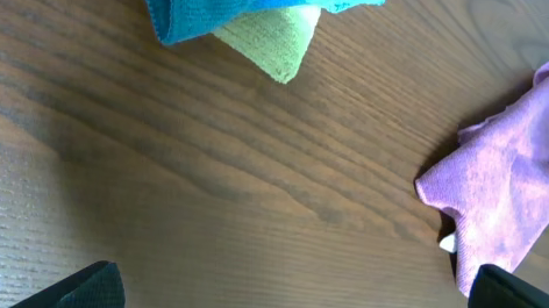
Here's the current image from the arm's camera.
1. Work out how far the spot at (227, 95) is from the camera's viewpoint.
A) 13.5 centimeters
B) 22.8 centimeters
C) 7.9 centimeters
B
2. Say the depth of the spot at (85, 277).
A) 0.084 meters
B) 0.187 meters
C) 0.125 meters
A
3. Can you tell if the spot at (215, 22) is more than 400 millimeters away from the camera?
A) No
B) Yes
A
